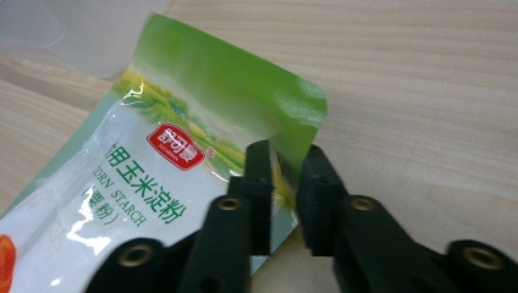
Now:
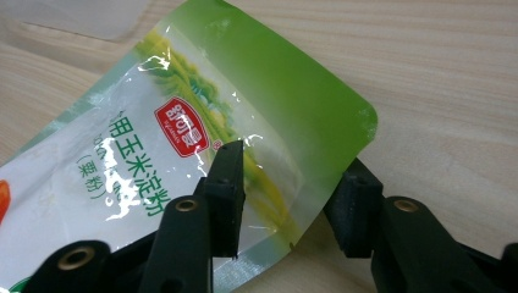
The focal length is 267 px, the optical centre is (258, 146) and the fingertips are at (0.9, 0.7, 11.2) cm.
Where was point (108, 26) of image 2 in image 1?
[101, 65]
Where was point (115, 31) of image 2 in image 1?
[109, 70]
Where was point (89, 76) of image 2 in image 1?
[81, 113]
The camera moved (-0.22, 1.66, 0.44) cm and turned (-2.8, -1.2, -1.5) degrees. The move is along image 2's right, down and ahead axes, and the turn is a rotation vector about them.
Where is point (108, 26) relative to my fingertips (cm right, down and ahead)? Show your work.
Match in image 1: (101, 65)
Lens distortion: small, but the parallax is too slight for a reliable depth
Estimated depth ≈ 22.2 cm
Right of the camera ≈ -12.7 cm
Down from the camera ≈ -10.1 cm
Offset = (right, down, depth) - fingertips = (-12.7, -10.1, 22.2) - (0.9, 0.7, 11.2) = (-13.6, -10.8, 11.0) cm
Between the fingers? no
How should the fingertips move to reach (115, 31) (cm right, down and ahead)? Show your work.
Match in image 1: (109, 70)
Lens distortion: small
Without the rotation = (109, 70) rotated by (2.8, 1.2, 1.5) degrees = (116, 53)
Parallax in y = 53 - 31 = 22 px
Pixels from centre = 53 - 146 = -93 px
Depth = (focal length × move down - pixels from centre × move ahead) / parallax = (267 × 1.66 - (-93) × 0.44) / 22 = (443.22 - (-40.92)) / 22 = 484.14 / 22 = 22.0 cm
Right of the camera ≈ -11.9 cm
Down from the camera ≈ -9.6 cm
Offset = (right, down, depth) - fingertips = (-11.9, -9.6, 22.0) - (0.9, 0.7, 11.2) = (-12.8, -10.3, 10.8) cm
Between the fingers? no
